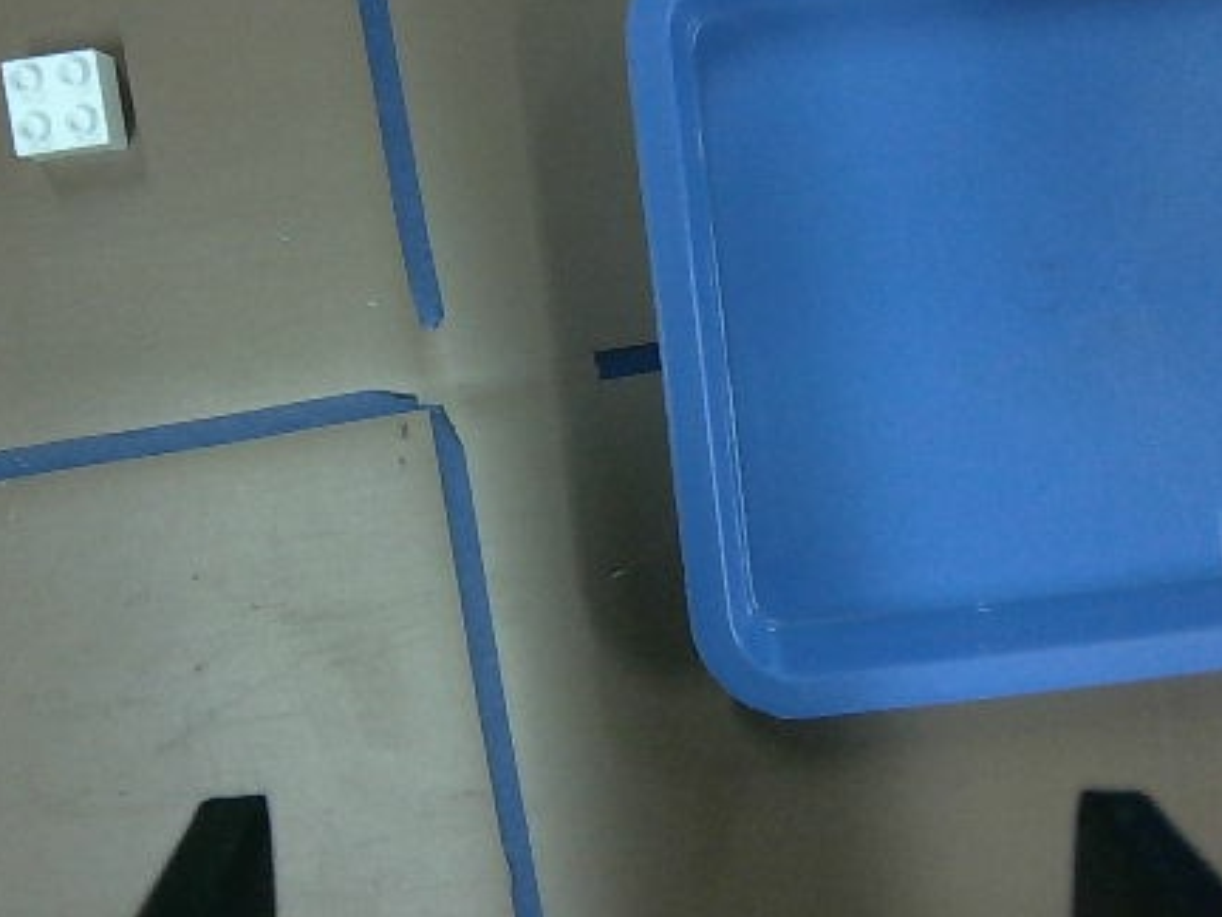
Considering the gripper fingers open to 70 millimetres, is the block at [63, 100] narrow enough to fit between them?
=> Yes
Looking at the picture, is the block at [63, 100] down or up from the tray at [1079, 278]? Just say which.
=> up
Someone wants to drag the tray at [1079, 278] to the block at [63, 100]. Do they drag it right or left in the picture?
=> left
